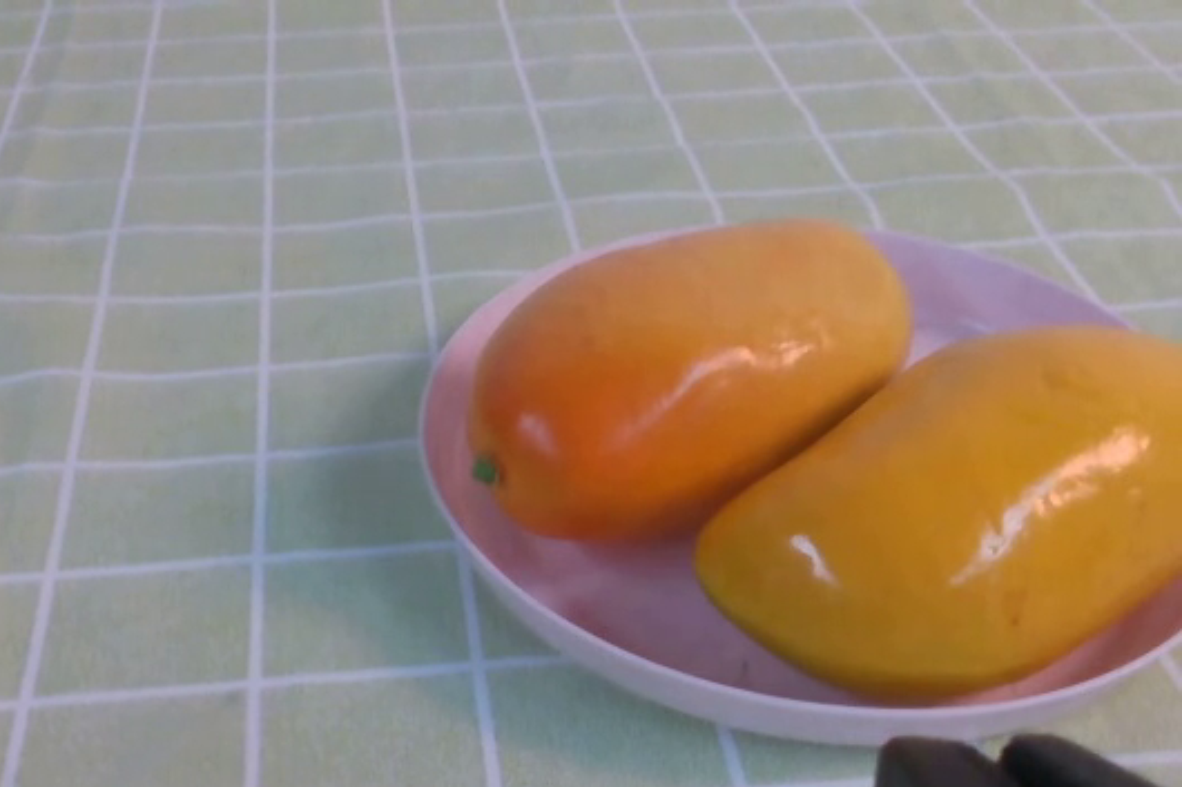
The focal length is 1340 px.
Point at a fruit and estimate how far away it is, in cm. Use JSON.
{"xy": [679, 362], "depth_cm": 27.7}
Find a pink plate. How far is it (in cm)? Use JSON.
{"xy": [630, 614], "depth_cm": 29.7}
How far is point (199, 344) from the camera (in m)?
0.38
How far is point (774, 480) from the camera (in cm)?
27.0
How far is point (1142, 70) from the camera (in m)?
0.50
